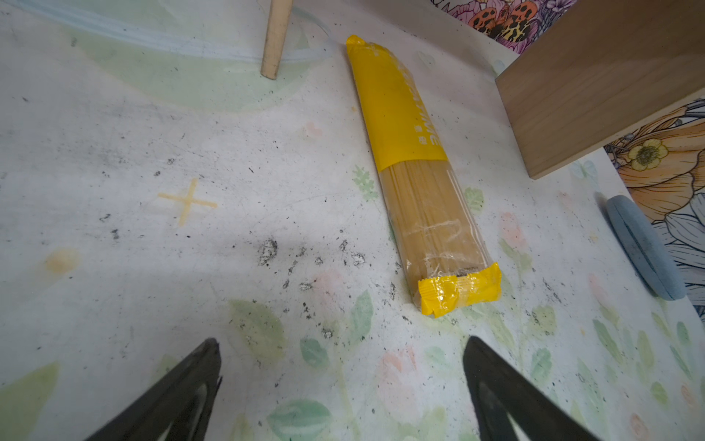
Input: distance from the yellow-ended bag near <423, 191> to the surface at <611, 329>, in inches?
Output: 12.5 inches
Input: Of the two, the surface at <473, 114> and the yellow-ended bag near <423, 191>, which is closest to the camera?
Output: the yellow-ended bag near <423, 191>
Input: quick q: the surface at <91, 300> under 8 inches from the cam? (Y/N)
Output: Y
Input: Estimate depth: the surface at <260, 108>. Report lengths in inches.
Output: 8.4 inches
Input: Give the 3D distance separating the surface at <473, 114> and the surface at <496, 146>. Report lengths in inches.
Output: 2.2 inches
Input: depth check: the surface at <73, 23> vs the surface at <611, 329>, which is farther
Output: the surface at <611, 329>
